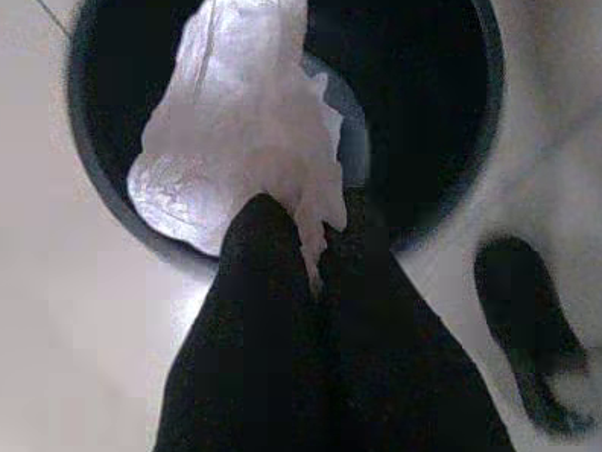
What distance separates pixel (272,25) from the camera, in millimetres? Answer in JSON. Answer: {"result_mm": 115}
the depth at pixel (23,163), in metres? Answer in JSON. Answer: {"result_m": 0.537}
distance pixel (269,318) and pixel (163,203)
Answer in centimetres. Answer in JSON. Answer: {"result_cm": 6.3}
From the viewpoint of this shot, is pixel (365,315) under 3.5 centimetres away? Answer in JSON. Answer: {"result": false}
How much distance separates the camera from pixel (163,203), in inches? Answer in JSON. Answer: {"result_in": 4.7}
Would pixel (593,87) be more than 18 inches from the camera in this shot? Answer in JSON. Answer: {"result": true}
